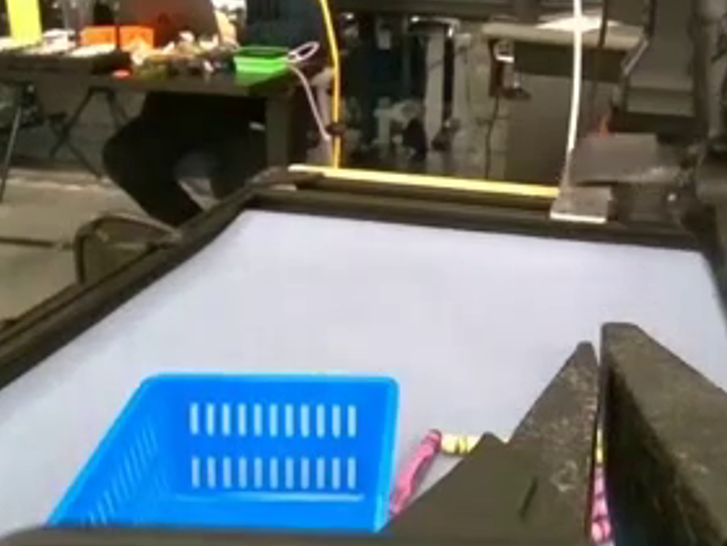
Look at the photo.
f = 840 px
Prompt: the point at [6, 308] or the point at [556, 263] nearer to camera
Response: The point at [556, 263].

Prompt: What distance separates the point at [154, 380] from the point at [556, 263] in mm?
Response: About 366 millimeters.

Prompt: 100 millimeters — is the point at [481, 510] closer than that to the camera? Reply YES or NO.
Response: YES.

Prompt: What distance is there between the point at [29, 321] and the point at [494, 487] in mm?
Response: About 519 millimeters.

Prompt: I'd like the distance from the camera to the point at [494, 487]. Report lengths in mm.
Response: About 64 millimeters.

